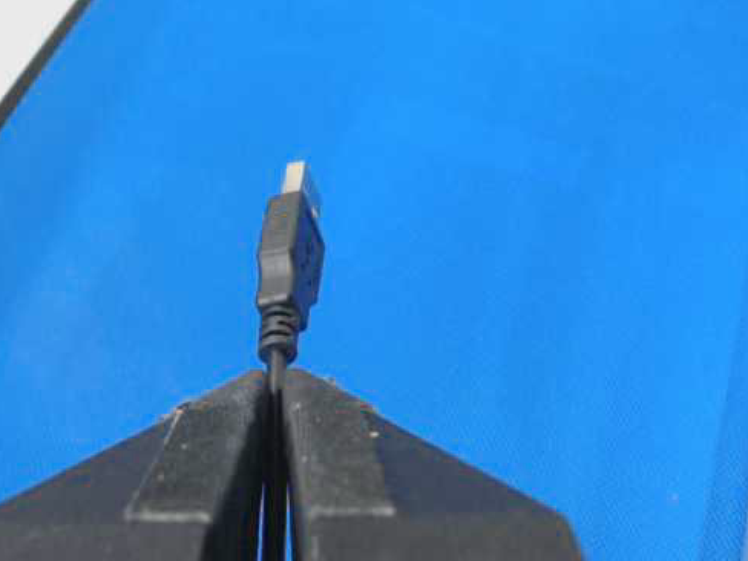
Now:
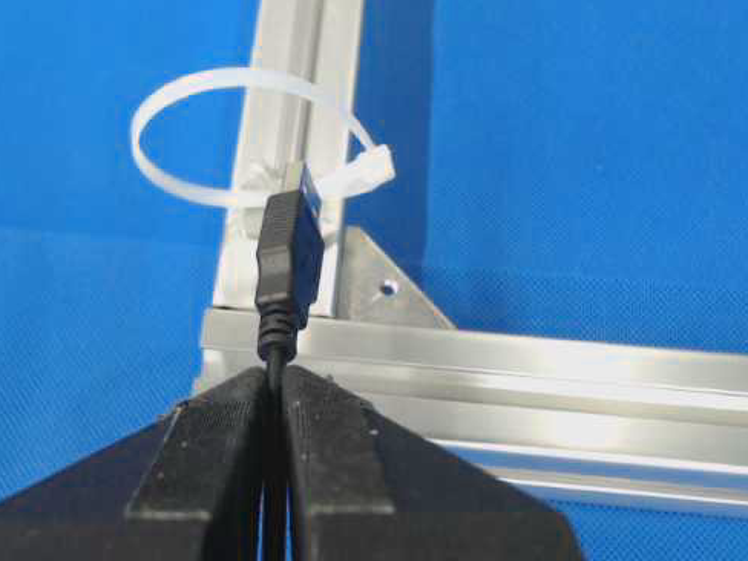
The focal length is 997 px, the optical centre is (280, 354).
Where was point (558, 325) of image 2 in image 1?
out of view
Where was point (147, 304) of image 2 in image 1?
out of view
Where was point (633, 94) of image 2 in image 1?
out of view
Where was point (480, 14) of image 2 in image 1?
out of view
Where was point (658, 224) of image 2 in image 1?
out of view
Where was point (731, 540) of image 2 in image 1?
out of view
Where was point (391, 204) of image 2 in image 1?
out of view
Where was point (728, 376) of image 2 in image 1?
out of view
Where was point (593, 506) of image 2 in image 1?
out of view
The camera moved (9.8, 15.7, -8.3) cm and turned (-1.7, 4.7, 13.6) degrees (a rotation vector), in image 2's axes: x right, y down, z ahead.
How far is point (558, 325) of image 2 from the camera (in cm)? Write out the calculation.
Same point in image 1: out of view, so can't triangulate
Depth ≈ 26.6 cm
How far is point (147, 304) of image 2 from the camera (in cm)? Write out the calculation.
Same point in image 1: out of view, so can't triangulate
Depth ≈ 27.2 cm
